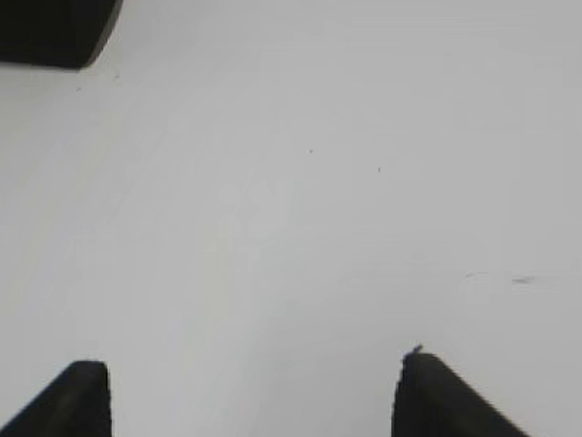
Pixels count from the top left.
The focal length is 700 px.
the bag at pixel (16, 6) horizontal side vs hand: left
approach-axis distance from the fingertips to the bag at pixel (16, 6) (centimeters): 22
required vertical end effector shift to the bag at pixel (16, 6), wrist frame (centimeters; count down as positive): -5
